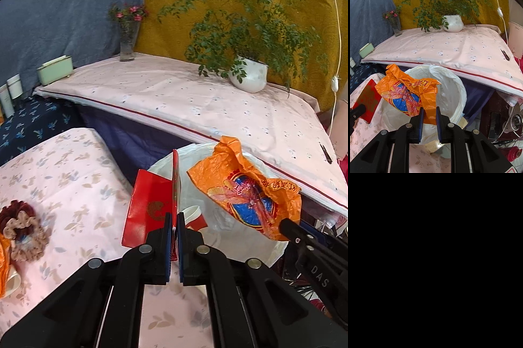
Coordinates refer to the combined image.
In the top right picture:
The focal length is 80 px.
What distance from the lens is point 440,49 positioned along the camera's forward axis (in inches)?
12.89

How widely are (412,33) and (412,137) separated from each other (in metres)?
0.934

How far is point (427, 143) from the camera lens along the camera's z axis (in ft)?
1.119

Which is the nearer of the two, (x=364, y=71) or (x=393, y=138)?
(x=393, y=138)

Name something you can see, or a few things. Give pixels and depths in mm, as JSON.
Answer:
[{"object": "white bag", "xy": [457, 85], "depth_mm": 221}, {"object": "green plant", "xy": [452, 23], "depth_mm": 432}, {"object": "crumpled orange plastic bag", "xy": [409, 91], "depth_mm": 144}]

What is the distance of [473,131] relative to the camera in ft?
0.210

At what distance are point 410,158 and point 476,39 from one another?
577 millimetres

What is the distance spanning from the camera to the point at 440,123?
8.1 centimetres

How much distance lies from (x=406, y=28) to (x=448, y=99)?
3.791 feet

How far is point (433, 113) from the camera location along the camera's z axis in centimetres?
11.3

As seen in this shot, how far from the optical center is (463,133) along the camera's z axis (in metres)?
0.063

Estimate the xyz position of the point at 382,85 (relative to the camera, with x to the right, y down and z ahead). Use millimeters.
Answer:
(-115, -4, 150)

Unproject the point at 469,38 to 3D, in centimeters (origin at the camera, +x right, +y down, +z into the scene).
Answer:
(19.6, -27.8, 39.1)

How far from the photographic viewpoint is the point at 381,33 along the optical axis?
2.524 feet

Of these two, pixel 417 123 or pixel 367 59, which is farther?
pixel 367 59

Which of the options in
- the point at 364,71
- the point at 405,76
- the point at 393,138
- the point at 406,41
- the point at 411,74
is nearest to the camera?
the point at 393,138

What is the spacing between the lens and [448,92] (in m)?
0.288

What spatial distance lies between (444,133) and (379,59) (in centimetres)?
57.8
